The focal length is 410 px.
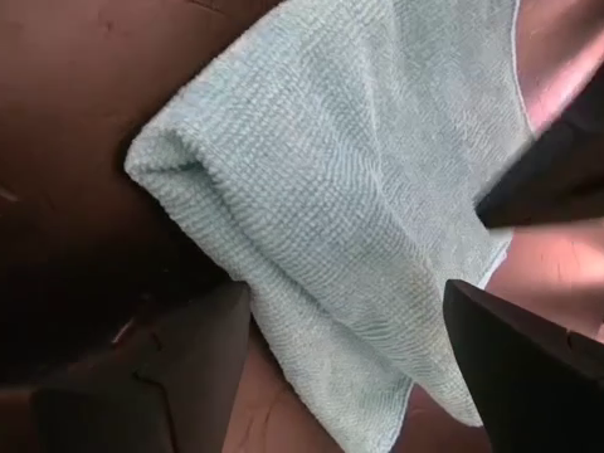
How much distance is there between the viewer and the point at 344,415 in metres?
0.135

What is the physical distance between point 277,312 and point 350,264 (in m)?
0.024

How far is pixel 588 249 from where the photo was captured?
314mm

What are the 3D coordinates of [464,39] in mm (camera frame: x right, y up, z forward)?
(58, 66, 143)

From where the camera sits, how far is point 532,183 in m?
0.110

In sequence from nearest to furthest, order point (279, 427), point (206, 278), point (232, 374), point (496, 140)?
point (232, 374) < point (206, 278) < point (279, 427) < point (496, 140)

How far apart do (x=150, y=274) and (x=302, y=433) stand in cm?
8.1

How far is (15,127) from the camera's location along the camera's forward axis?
0.267 feet

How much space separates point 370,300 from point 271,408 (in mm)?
50

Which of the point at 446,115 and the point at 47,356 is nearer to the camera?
the point at 47,356

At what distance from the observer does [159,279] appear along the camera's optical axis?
4.05 inches

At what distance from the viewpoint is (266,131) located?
9.2cm

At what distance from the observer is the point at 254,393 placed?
12.6cm

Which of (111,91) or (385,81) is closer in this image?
(111,91)

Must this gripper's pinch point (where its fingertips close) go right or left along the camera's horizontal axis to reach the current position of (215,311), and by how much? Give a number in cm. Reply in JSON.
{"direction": "left", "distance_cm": 3.1}

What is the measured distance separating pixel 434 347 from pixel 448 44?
10.2cm

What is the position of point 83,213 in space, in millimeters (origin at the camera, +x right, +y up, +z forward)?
(-48, 3, 91)

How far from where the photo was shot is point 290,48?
9.6cm

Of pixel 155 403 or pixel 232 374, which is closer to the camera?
pixel 155 403

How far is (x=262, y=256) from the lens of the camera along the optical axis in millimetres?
103

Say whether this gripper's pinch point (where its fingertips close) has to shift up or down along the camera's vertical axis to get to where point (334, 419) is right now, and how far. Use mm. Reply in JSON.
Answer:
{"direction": "down", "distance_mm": 45}

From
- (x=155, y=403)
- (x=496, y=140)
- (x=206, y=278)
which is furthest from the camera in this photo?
(x=496, y=140)

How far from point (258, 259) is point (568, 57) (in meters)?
0.242

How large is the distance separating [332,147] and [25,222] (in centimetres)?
7.0

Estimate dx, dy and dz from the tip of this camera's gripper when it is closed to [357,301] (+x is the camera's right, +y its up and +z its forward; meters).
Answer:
(0.003, -0.001, 0.006)

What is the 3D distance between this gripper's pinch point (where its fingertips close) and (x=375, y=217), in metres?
0.024

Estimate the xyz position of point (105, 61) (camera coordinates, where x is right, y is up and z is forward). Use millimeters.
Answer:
(-43, 36, 90)
